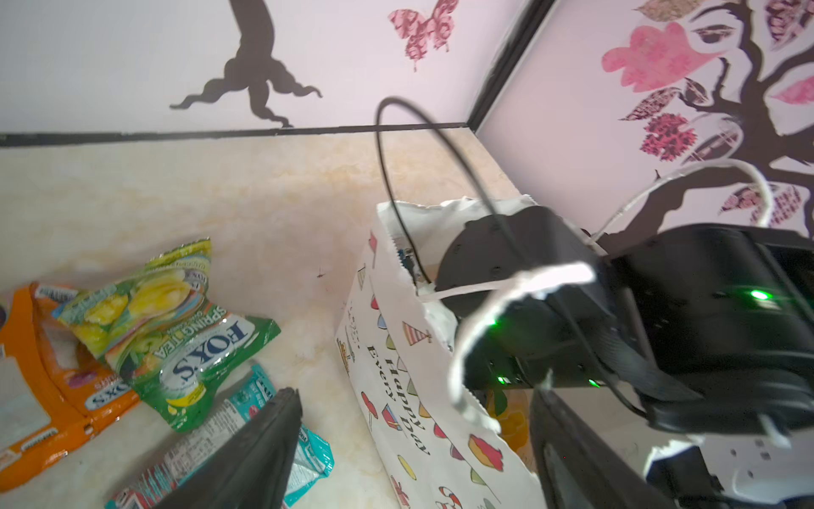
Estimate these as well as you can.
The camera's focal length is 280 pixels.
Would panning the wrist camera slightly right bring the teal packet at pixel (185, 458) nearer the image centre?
no
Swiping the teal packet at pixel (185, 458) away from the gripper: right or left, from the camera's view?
left
